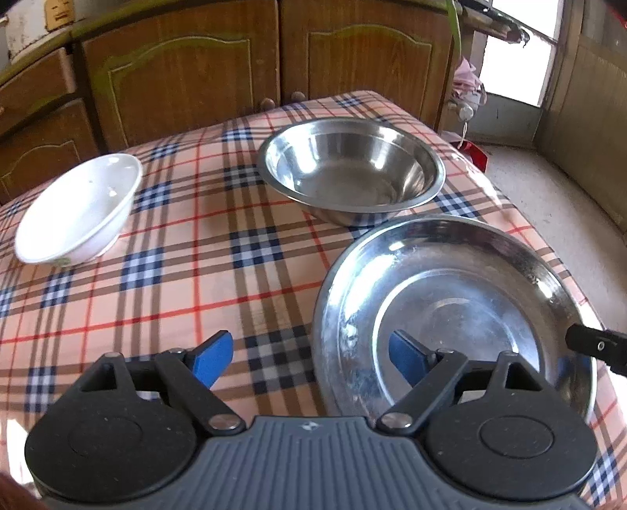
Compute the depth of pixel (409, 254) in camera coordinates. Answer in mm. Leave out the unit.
207

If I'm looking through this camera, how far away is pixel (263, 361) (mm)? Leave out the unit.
173

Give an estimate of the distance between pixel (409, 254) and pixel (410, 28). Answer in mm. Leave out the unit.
527

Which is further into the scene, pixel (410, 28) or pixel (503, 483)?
pixel (410, 28)

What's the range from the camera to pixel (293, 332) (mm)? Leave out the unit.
188

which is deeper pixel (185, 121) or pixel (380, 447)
pixel (185, 121)

